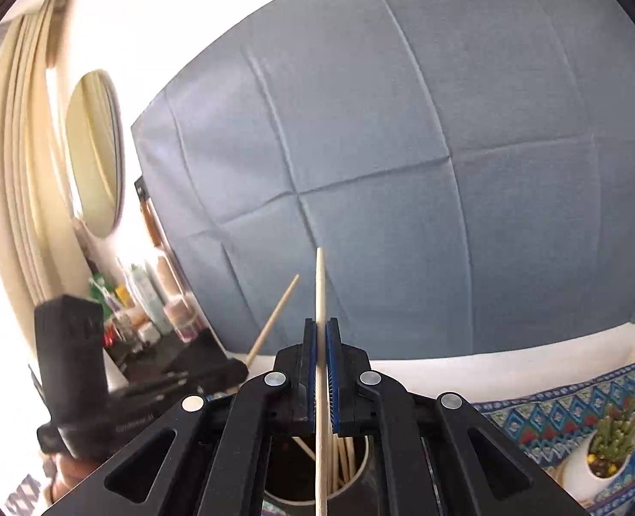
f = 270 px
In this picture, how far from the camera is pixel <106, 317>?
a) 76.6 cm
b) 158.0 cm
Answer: a
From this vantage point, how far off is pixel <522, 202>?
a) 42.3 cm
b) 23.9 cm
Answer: b
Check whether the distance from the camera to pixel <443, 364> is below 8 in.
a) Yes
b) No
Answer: b
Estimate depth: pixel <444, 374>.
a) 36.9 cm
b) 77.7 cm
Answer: a
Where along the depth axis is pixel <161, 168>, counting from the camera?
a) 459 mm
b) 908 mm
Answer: a
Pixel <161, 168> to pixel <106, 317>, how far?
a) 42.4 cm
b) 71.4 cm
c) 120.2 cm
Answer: b
